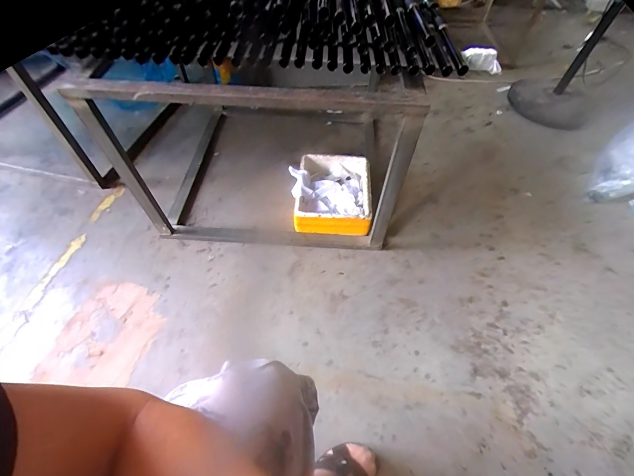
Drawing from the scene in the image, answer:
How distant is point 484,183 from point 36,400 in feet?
4.18

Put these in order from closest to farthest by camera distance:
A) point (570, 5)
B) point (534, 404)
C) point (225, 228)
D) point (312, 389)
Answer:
point (312, 389), point (534, 404), point (225, 228), point (570, 5)

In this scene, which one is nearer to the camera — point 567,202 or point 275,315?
point 275,315

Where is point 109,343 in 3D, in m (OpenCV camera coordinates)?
(-0.524, 0.266, 0.792)

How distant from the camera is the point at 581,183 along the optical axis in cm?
113.3

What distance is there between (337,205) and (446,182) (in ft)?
1.53

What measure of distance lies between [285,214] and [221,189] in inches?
10.74

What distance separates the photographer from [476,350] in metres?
0.80

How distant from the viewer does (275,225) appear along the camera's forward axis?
101.6 cm

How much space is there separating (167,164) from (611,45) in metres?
2.25

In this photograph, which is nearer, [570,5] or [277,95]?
[277,95]

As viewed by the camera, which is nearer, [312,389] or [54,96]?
[312,389]

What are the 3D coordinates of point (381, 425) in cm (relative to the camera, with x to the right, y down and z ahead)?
(14.5, 42.1, 70.5)

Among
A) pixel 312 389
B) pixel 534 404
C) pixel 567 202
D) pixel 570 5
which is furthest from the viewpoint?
pixel 570 5

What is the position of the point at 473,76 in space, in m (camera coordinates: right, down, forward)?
(0.732, -0.756, 1.463)

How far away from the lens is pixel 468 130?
4.266 feet

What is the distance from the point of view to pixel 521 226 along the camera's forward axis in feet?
3.38

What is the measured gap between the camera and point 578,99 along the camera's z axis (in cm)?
134.6

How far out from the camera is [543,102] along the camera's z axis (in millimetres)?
1367

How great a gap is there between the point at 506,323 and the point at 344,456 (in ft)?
1.78

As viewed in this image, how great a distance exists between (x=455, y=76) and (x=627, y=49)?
1.04 meters

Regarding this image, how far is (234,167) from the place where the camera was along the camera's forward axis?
120.5cm

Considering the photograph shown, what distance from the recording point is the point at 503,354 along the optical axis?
0.79 meters
